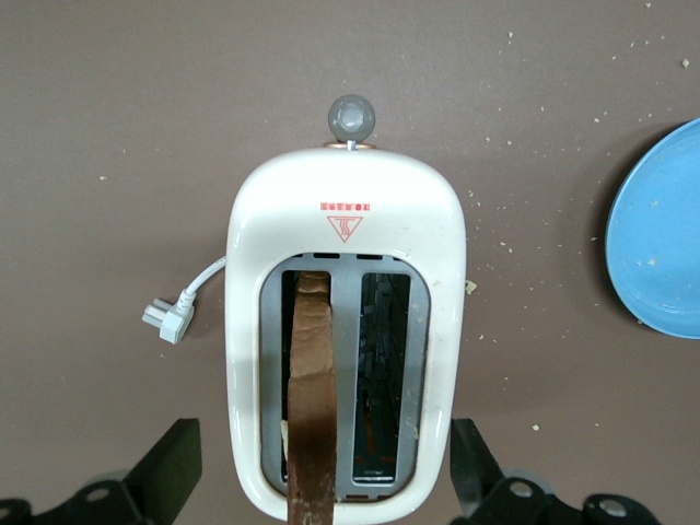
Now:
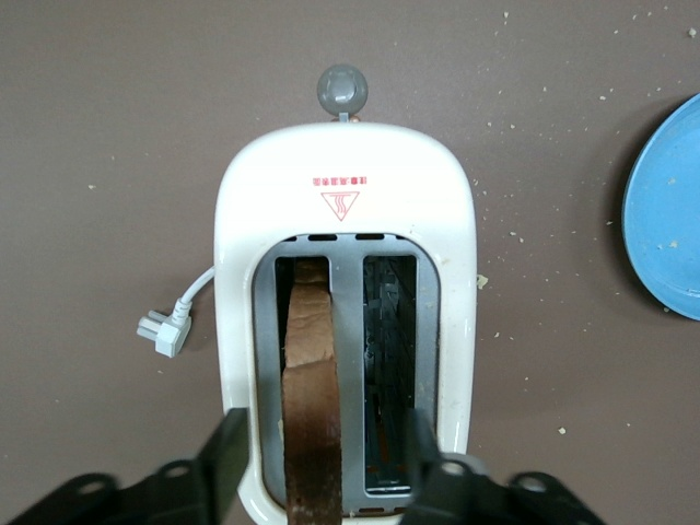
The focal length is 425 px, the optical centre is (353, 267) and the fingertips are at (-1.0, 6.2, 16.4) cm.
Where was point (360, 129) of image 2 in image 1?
[366, 158]
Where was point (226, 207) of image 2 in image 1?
[240, 222]
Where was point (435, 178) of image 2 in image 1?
[432, 208]
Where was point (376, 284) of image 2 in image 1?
[372, 291]
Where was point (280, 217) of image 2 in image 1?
[289, 235]
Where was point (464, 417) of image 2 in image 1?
[444, 420]
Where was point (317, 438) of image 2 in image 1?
[316, 443]
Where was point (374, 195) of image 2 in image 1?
[376, 220]
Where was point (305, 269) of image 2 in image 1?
[308, 279]
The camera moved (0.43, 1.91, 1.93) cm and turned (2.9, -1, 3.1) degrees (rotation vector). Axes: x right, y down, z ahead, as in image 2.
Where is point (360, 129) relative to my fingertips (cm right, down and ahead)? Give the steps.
In image 1: (366, 158)
Lens distortion: small
Corrected for the turn = (366, 158) rotated by (-2.9, 1, -3.1) degrees = (368, 180)
Disparity in y = 180 - 129 = 51 px
Pixels from centre = 180 - 267 = -87 px
Depth = (focal length · move down - pixels from centre · move ahead) / disparity = (425 · 1.91 - (-87) · 1.93) / 51 = (811.75 - (-167.91)) / 51 = 979.66 / 51 = 19.2 cm
Right of the camera = (x - centre x) · depth / focal length = (360 - 353) · 19.2 / 425 = 0.3 cm
Down from the camera = (y - centre y) · depth / focal length = (129 - 267) · 19.2 / 425 = -6.2 cm
Offset = (right, down, depth) - fingertips = (0.3, -6.2, 19.2) - (-1.0, 6.2, 16.4) = (1.3, -12.4, 2.8) cm
Between the fingers? no
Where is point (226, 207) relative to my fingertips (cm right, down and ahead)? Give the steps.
In image 1: (240, 222)
Lens distortion: small
Corrected for the turn = (240, 222) rotated by (-2.9, 1, -3.1) degrees = (247, 250)
Disparity in y = 250 - 207 = 43 px
Pixels from centre = 250 - 267 = -17 px
Depth = (focal length · move down - pixels from centre · move ahead) / disparity = (425 · 1.91 - (-17) · 1.93) / 43 = (811.75 - (-32.81)) / 43 = 844.56 / 43 = 19.6 cm
Right of the camera = (x - centre x) · depth / focal length = (226 - 353) · 19.6 / 425 = -5.9 cm
Down from the camera = (y - centre y) · depth / focal length = (207 - 267) · 19.6 / 425 = -2.8 cm
Offset = (right, down, depth) - fingertips = (-5.9, -2.8, 19.6) - (-1.0, 6.2, 16.4) = (-4.9, -9.0, 3.2) cm
Between the fingers? no
